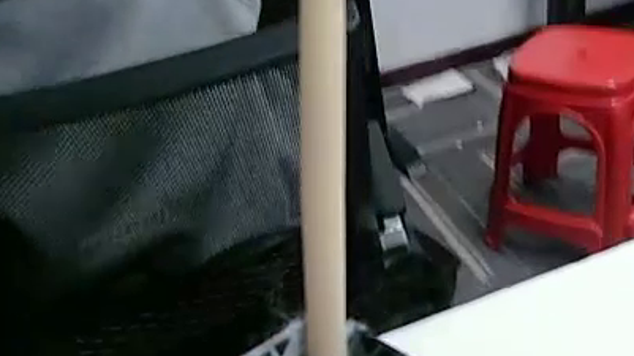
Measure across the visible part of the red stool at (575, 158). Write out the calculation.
True size ~ 46.5 cm
Edge pixels: (573, 242), (580, 25)
Size in the image = sqrt((580 - 573)**2 + (242 - 25)**2) = 217 px
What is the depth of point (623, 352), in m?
0.456
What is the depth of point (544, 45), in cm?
150.0
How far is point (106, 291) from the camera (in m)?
0.719
